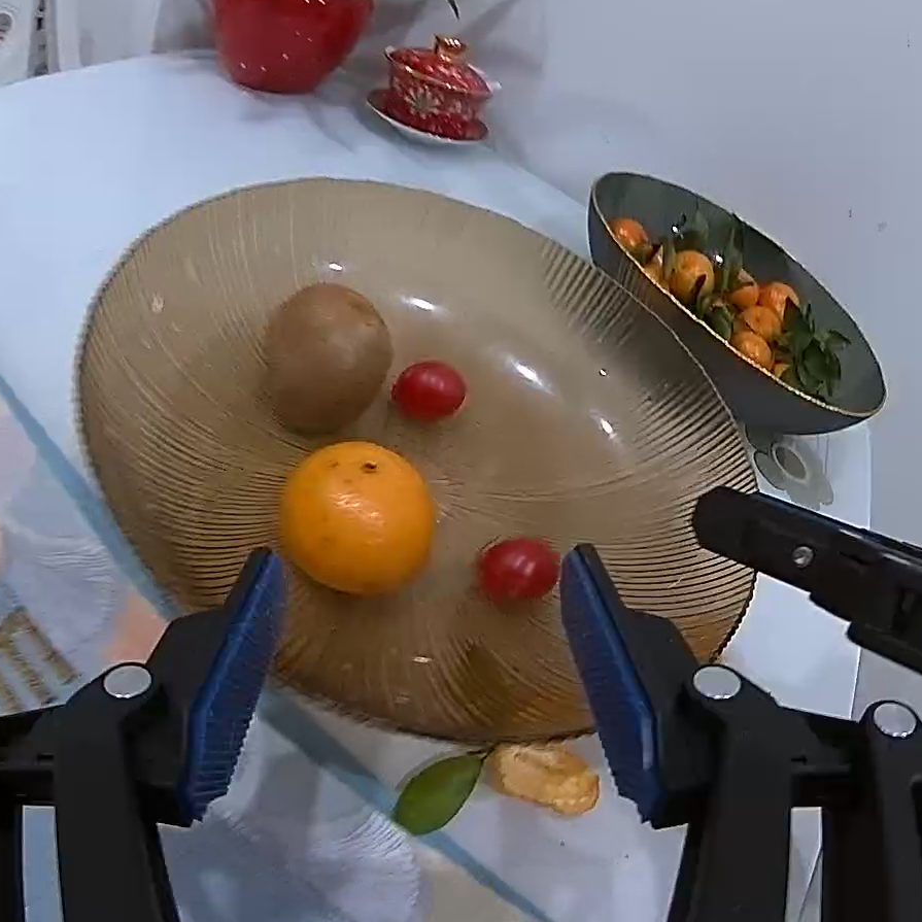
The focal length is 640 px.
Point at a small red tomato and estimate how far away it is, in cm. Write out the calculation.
Pixel: (516, 569)
Edges: (516, 538), (521, 602)
Apparent span = √((521 − 516)² + (602 − 538)²) = 64 px
Real span ≈ 2.6 cm
Distance from the camera = focal length × real span ÷ apparent span = 640 × 2.6 ÷ 64 = 26.0 cm
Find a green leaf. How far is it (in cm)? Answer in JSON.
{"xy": [437, 792], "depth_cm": 18.7}
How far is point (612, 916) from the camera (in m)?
0.170
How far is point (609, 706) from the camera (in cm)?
8.7
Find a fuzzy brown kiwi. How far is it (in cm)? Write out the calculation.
Pixel: (326, 357)
Edges: (263, 360), (394, 360)
Apparent span = 394 − 263 = 131 px
Real span ≈ 5.6 cm
Distance from the camera = focal length × real span ÷ apparent span = 640 × 5.6 ÷ 131 = 27.4 cm
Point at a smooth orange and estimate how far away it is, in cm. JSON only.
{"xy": [356, 517], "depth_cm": 20.9}
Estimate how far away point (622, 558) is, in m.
0.266
